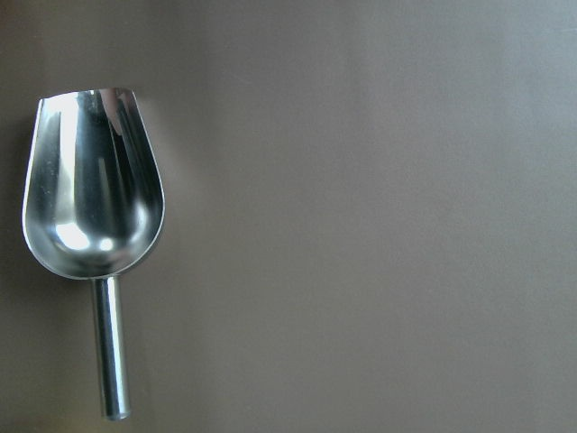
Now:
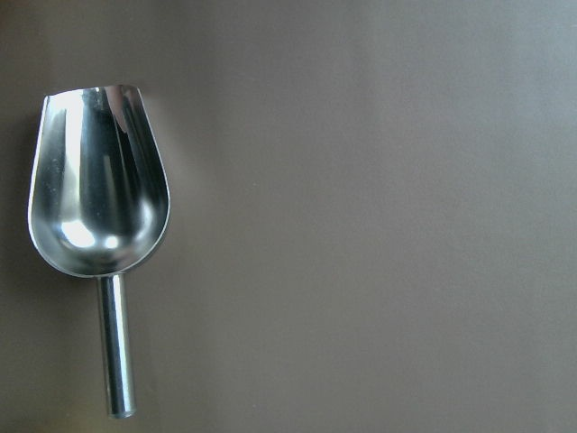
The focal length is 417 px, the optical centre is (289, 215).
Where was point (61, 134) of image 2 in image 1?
[56, 137]
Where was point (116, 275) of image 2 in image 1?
[111, 277]
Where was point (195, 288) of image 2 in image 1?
[189, 290]
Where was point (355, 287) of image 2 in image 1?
[349, 288]
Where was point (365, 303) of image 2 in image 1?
[359, 304]
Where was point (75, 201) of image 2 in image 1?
[69, 203]
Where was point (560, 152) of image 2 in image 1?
[551, 154]
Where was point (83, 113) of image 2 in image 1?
[78, 115]
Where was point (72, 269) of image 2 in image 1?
[66, 271]
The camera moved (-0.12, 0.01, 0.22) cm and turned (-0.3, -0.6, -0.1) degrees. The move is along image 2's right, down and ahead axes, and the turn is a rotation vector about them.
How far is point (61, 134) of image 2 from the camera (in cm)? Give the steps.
Same point in image 1: (56, 137)
Lens distortion: small
Without the rotation = (56, 137) rotated by (0.3, 0.6, 0.1) degrees = (62, 135)
Disparity in x = 62 - 61 = 1 px, too small to triangulate
Depth: about 30.3 cm
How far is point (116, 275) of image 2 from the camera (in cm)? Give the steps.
Same point in image 1: (111, 277)
Lens distortion: small
Without the rotation = (111, 277) rotated by (0.3, 0.6, 0.1) degrees = (116, 274)
Disparity in y = 274 - 275 = -1 px, too small to triangulate
Depth: about 28.6 cm
